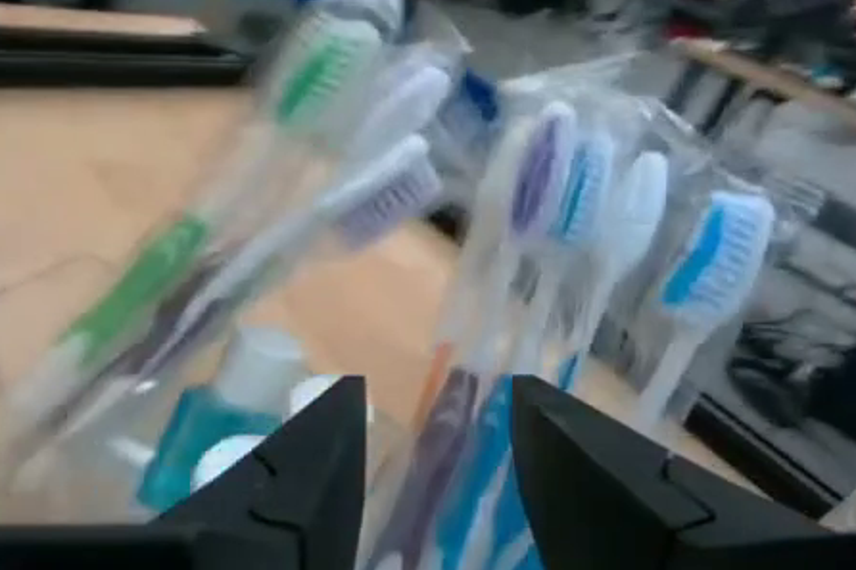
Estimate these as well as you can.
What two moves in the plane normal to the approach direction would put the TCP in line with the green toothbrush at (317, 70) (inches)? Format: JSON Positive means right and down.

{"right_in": -1.0, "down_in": -2.1}

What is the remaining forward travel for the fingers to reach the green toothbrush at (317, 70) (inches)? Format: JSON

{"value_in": 3.1}

